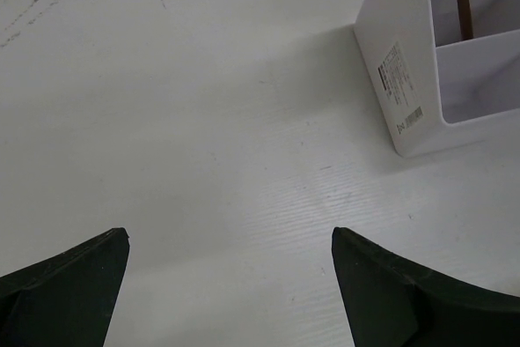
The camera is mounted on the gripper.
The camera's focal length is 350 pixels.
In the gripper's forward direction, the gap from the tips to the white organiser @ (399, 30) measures 17.1 cm.
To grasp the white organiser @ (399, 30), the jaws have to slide right.
